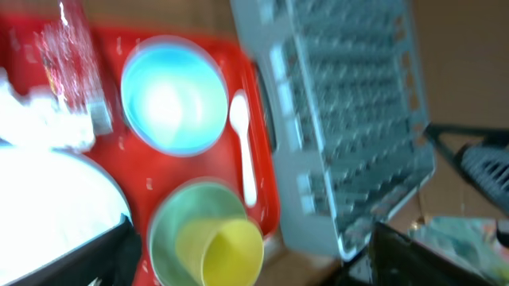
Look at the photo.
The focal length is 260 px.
### What lateral offset separates the red tray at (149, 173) from the gripper's fingertips?
a: 11.9cm right b: 11.9cm left
b

### Please estimate how far the red tray lies ahead of the gripper tips along its pointing axis.
a: 17.4cm b: 32.9cm c: 116.8cm d: 62.0cm
a

